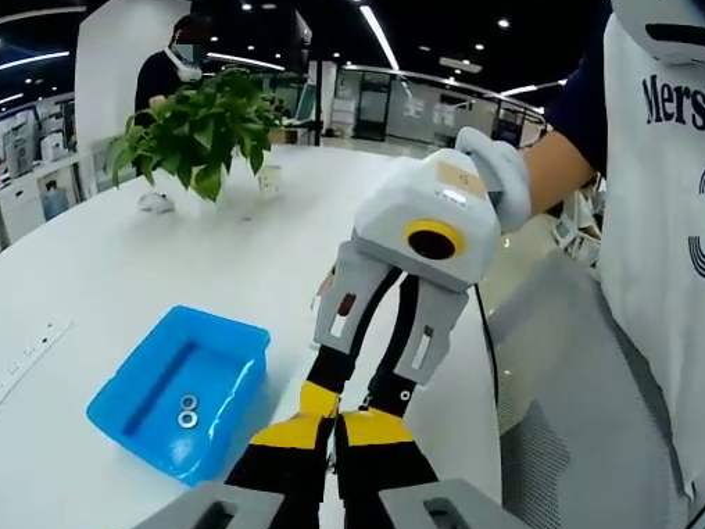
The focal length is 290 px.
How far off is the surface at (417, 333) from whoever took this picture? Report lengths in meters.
0.161
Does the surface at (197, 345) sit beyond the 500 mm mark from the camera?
No.
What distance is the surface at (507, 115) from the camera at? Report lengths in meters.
5.146
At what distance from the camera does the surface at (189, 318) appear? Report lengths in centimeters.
28.2
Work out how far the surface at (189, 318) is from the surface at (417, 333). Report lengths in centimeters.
24.8
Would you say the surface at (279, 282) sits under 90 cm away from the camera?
Yes.
